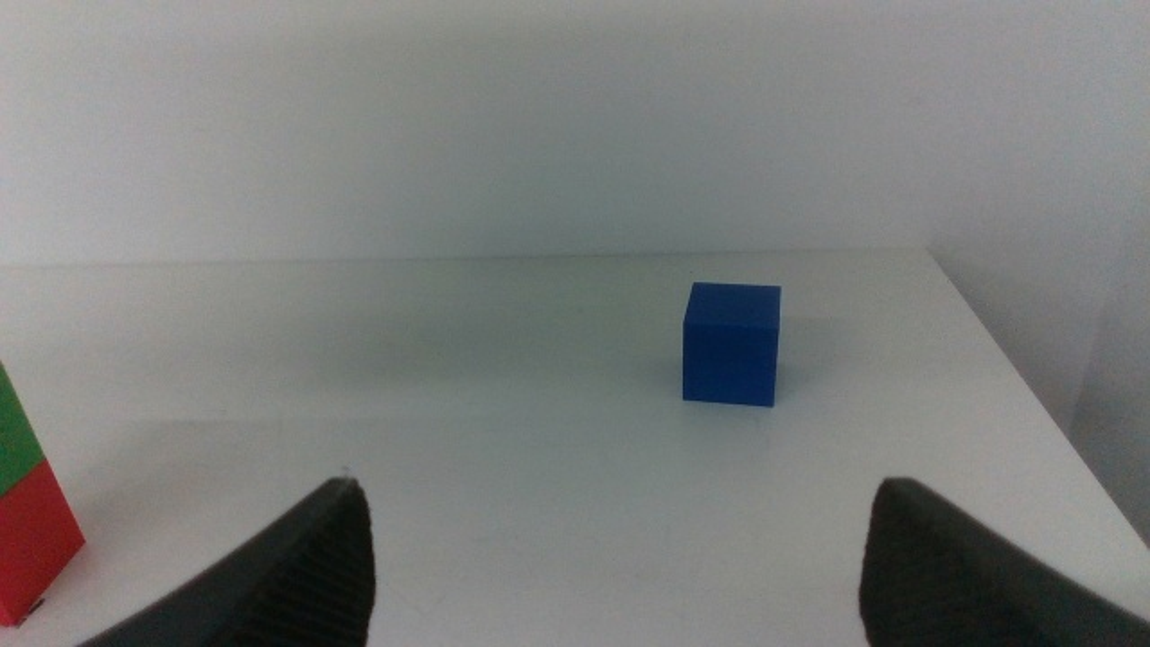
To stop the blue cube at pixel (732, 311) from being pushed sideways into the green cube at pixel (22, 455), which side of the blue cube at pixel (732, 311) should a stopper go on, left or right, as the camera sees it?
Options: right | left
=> left
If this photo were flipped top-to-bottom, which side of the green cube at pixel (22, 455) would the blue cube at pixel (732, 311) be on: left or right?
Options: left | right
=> right
